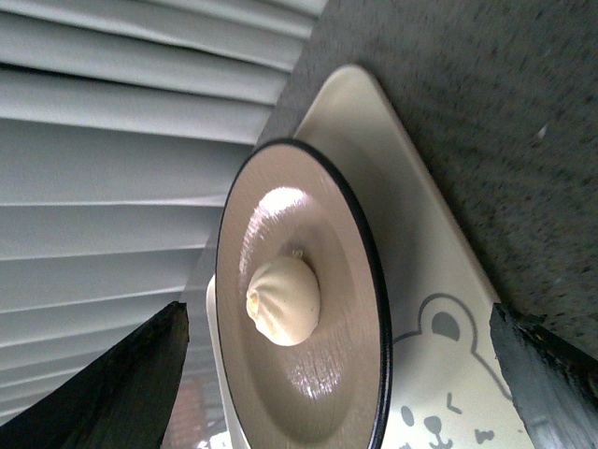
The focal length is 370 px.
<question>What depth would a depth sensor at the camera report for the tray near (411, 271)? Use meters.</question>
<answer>~0.195 meters.</answer>
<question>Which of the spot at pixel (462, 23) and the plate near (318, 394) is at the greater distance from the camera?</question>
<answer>The plate near (318, 394).</answer>
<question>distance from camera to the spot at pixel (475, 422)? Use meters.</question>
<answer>~0.163 meters.</answer>
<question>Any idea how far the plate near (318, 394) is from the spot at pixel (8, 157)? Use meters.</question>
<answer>~0.336 meters.</answer>
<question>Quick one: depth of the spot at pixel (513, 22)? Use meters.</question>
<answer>~0.151 meters.</answer>
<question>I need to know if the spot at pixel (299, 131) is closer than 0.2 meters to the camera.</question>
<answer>No.</answer>
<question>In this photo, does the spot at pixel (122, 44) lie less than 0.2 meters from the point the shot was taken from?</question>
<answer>No.</answer>
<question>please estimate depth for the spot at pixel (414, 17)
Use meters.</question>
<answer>~0.195 meters.</answer>
